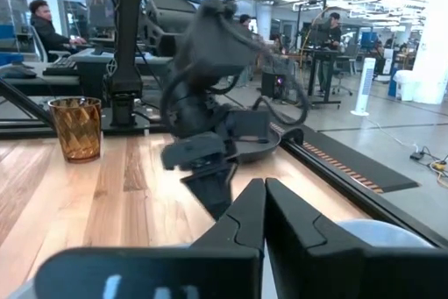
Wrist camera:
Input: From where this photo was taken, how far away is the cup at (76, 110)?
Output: 0.506 m
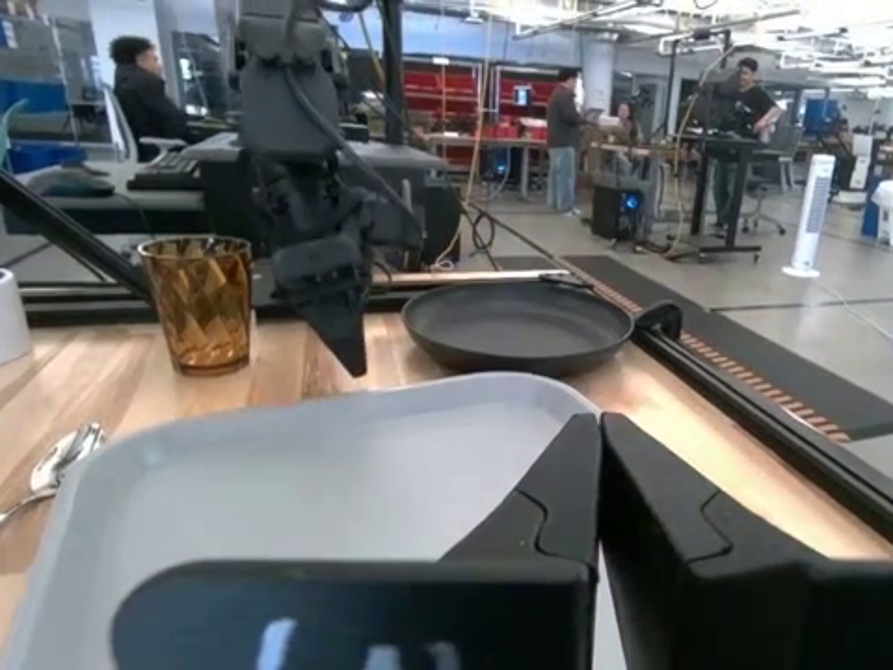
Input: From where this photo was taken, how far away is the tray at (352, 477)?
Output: 0.412 m
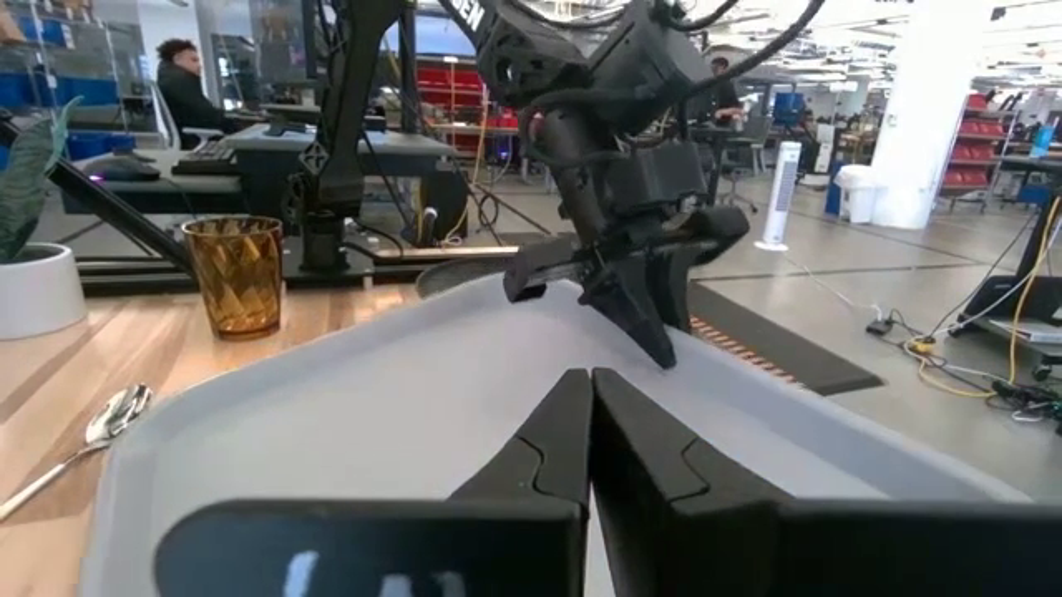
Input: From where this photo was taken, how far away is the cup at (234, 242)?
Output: 0.507 m
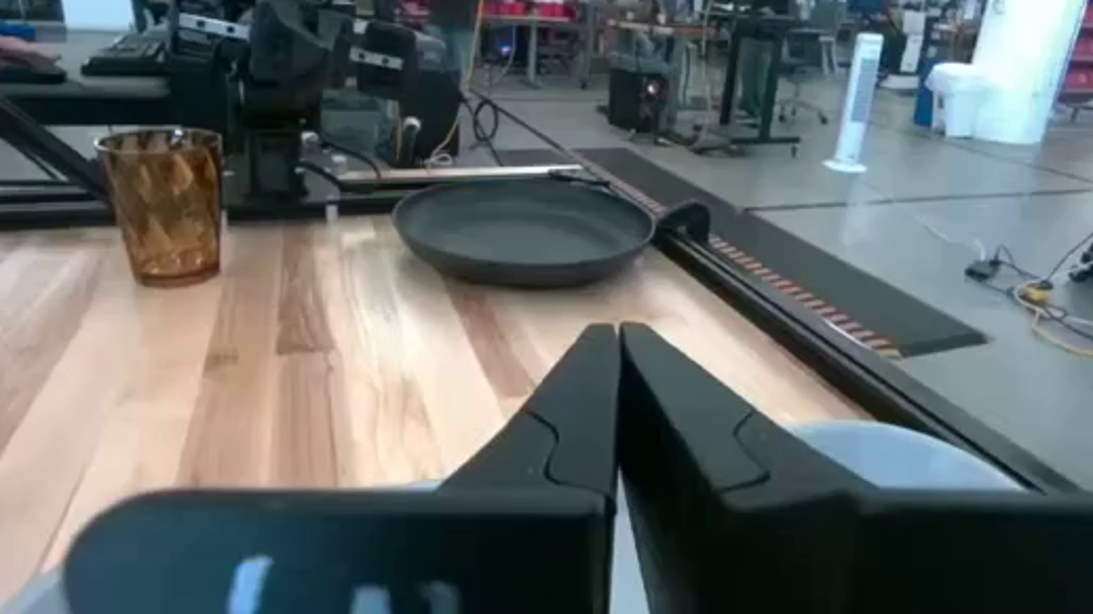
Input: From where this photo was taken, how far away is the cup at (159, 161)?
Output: 0.505 m
